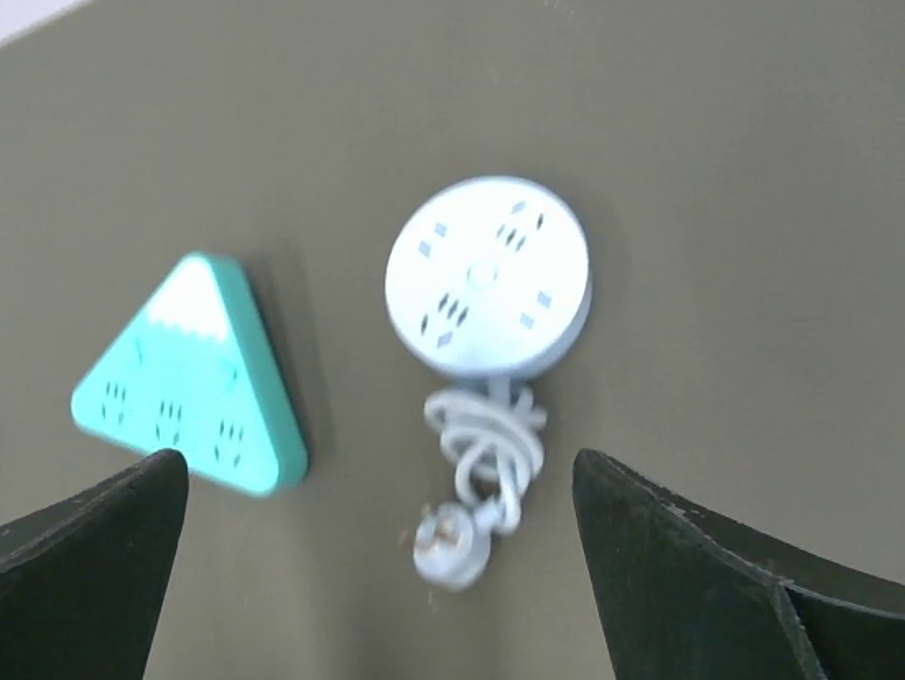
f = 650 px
1. Check this for me: is the white plug narrower than 6.1 cm? Return JSON.
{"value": true}
2. Picture-wise, does getting the round socket to the white plug require moving it down or up? Return JSON.
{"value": "down"}
